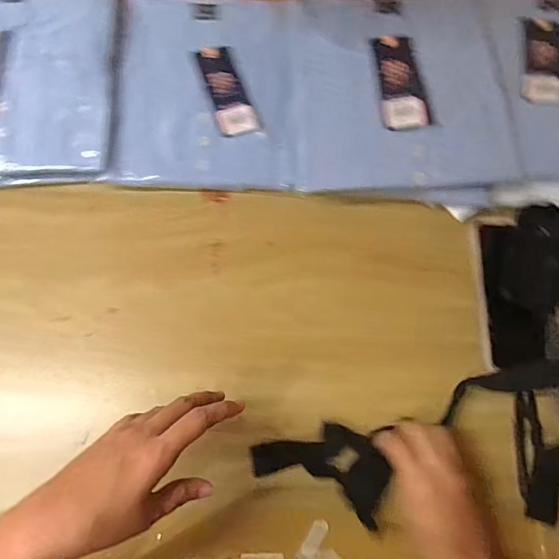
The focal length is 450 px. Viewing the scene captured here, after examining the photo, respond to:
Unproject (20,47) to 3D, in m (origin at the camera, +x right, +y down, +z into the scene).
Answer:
(-0.276, -0.248, 0.472)

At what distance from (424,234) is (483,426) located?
0.185 metres

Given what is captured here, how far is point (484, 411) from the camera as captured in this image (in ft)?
1.340

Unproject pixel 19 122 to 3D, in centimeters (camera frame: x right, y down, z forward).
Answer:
(-26.4, -15.9, 45.1)

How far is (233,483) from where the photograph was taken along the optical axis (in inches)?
15.23

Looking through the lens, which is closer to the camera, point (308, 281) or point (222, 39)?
point (308, 281)

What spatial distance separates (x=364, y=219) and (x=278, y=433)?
0.731 ft

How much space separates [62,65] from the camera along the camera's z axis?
473 millimetres

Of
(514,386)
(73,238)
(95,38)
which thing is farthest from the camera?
(95,38)

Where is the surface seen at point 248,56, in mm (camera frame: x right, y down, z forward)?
(-35, -251, 503)

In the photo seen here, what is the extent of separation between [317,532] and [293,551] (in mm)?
24

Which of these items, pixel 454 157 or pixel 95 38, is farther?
pixel 95 38

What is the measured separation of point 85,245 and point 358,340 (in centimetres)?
28.2

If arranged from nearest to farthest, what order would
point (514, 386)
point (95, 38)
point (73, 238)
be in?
point (514, 386) < point (73, 238) < point (95, 38)

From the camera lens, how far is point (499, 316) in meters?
0.433

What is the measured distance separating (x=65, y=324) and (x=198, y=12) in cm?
39.1

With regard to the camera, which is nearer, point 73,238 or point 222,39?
point 73,238

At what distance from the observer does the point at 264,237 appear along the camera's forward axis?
0.459m

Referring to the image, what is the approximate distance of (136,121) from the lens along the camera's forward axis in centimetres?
47.0

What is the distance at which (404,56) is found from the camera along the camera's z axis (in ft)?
1.564

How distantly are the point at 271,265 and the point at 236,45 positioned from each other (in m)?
0.265

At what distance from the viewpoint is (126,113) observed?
18.56 inches

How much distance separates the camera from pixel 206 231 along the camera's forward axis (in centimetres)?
46.3
